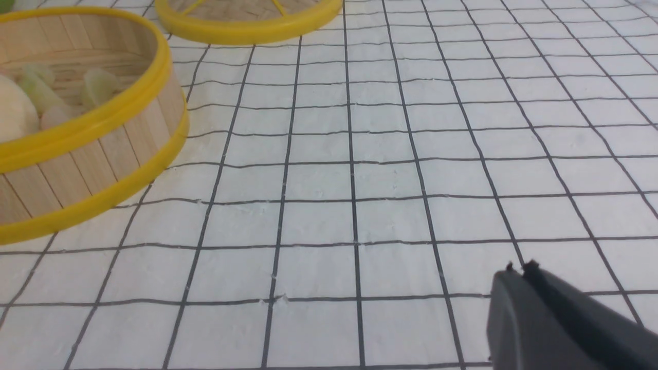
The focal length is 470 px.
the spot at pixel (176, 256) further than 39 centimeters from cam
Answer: No
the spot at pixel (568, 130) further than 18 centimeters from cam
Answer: Yes
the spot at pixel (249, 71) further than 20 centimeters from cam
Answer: Yes
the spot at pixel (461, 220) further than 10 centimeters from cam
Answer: Yes
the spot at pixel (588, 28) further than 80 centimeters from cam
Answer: No
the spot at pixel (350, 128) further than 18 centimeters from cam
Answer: Yes
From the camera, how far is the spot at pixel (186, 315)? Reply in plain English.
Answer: Estimated at 25.4 centimeters.
